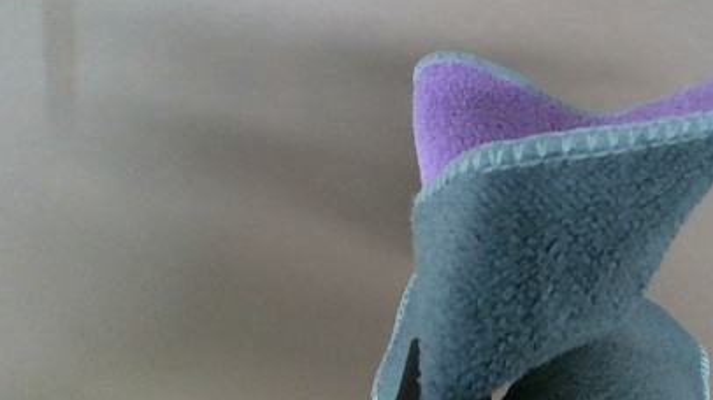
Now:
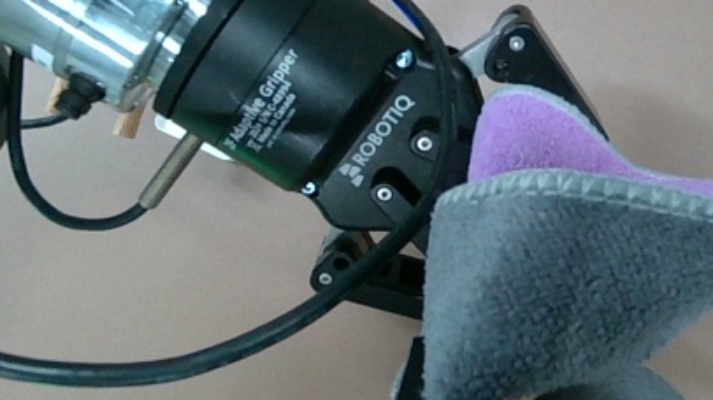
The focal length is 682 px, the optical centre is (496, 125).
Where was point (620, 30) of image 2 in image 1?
out of view
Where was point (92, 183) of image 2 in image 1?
out of view
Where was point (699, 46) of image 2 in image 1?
out of view
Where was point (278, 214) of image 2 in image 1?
out of view
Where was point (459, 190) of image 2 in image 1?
moved
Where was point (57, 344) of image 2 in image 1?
out of view
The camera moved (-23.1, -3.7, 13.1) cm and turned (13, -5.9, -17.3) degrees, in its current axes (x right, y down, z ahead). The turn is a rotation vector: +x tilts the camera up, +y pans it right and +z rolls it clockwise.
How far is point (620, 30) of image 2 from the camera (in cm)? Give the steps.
Match in image 1: out of view, so can't triangulate
Estimated depth ≈ 45.6 cm
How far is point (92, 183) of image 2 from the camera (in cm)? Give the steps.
Match in image 1: out of view, so can't triangulate
Estimated depth ≈ 61.4 cm
